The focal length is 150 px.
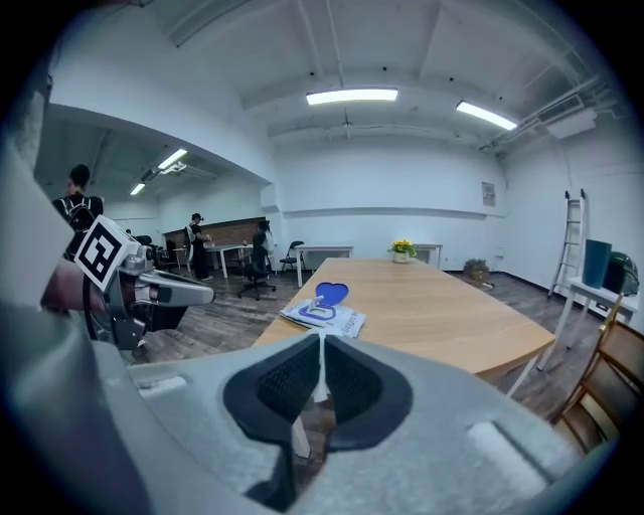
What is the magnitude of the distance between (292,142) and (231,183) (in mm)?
1889

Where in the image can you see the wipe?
(320, 374)

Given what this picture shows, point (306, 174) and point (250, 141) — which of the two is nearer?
point (250, 141)

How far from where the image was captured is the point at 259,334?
1.375 m

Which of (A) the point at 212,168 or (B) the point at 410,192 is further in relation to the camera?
(A) the point at 212,168

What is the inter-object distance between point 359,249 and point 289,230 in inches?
65.53

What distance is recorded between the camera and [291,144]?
292.4 cm

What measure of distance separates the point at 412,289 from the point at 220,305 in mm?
2400

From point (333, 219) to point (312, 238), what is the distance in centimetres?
63.9

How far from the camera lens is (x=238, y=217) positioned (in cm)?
352.7

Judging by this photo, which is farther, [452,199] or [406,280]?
[452,199]

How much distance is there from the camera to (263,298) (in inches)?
87.23

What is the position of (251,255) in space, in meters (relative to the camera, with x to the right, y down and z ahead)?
(-1.793, -0.079, 3.451)

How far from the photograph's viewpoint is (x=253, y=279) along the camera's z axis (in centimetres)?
238.0

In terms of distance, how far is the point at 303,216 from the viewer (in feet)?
10.877

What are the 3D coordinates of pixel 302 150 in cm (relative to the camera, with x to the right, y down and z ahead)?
(-50.6, -242.4, 292.4)

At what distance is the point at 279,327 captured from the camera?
361mm

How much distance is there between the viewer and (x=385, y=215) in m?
3.033

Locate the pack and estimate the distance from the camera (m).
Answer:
(325,318), 0.354 m
